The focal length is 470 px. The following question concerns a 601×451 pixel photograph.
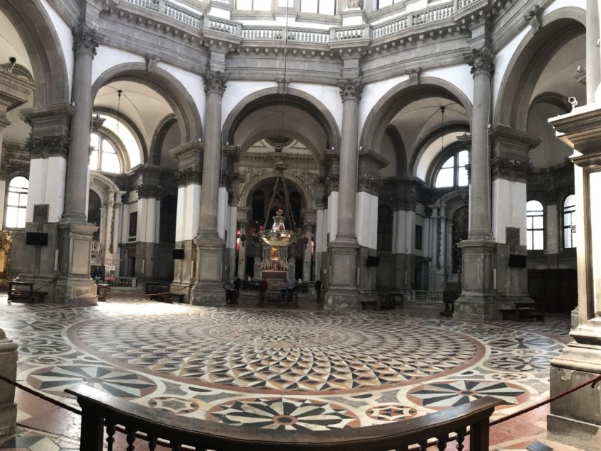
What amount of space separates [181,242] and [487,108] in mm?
11246

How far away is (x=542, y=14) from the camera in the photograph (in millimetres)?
11993

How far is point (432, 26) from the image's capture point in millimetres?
15269

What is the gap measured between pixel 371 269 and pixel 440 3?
9.32 m

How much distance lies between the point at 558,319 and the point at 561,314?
2.64 meters

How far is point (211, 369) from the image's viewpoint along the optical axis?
19.2 feet

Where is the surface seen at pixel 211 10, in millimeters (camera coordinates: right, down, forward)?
(-3310, -7997, 17250)

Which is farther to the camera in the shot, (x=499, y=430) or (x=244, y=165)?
(x=244, y=165)

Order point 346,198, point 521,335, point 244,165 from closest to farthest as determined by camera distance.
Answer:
point 521,335 → point 346,198 → point 244,165

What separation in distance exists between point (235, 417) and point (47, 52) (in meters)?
13.0

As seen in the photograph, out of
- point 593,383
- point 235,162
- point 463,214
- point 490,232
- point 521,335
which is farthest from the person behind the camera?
point 463,214

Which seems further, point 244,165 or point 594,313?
point 244,165

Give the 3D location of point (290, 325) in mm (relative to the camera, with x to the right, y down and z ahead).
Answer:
(-225, 2319, 10841)

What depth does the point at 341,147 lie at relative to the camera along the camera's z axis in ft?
55.4

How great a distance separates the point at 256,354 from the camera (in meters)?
7.00

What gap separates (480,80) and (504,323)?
7.22m

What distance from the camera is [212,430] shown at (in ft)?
6.56

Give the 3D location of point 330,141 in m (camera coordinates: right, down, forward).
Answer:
(1.16, -3.24, 18.00)

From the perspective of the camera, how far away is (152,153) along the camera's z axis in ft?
76.8

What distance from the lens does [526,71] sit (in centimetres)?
1343

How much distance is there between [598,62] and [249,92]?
14.0 m

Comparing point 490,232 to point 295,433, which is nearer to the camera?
point 295,433

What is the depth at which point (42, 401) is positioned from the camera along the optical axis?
171 inches
